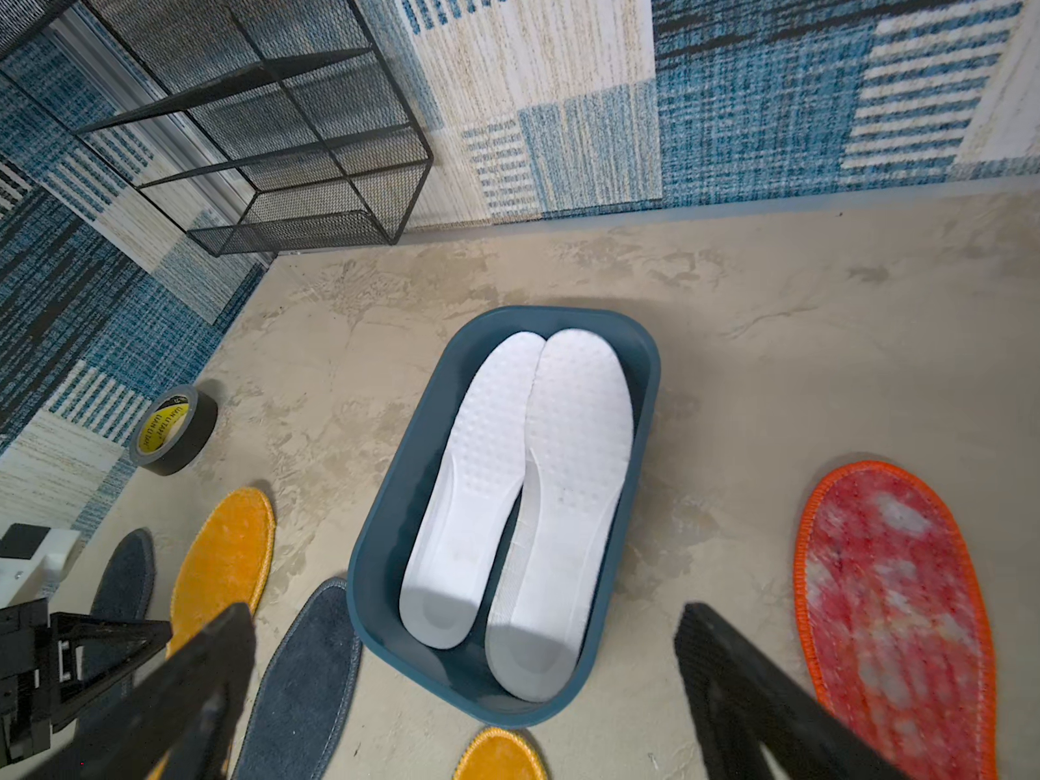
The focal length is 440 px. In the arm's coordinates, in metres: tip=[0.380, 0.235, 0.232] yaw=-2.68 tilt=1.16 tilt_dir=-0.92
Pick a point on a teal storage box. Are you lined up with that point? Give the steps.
Teal storage box: pixel (446, 684)
Where the gripper would land if lowered vertically: (617, 709)
Offset right in the image ~ -0.083 m
Offset up in the image ~ 0.010 m
Image right, in the arm's axes = (cos(yaw), sin(yaw)) = (cos(-2.68), sin(-2.68)) = (-0.895, -0.445)
Image up, in the arm's axes = (-sin(yaw), cos(yaw)) = (0.445, -0.895)
Move = offset right * image right + offset up * image up = -0.083 * (-0.895, -0.445) + 0.010 * (0.445, -0.895) = (0.079, 0.028) m
Target = tip + move = (0.380, 0.235) + (0.079, 0.028) = (0.459, 0.263) m
Length of the move = sqrt(0.079**2 + 0.028**2) = 0.084 m
Lined up (within 0.02 m)? 0.084 >= 0.02, so no
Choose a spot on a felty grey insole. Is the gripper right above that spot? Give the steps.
Felty grey insole: pixel (312, 670)
Where the gripper would land if lowered vertically: (617, 709)
Offset right in the image ~ -0.218 m
Offset up in the image ~ 0.026 m
Image right, in the arm's axes = (cos(yaw), sin(yaw)) = (cos(-2.68), sin(-2.68)) = (-0.895, -0.445)
Image up, in the arm's axes = (-sin(yaw), cos(yaw)) = (0.445, -0.895)
Move = offset right * image right + offset up * image up = -0.218 * (-0.895, -0.445) + 0.026 * (0.445, -0.895) = (0.207, 0.074) m
Target = tip + move = (0.380, 0.235) + (0.207, 0.074) = (0.587, 0.309) m
Length of the move = sqrt(0.207**2 + 0.074**2) = 0.220 m
Lined up (within 0.02 m)? 0.220 >= 0.02, so no
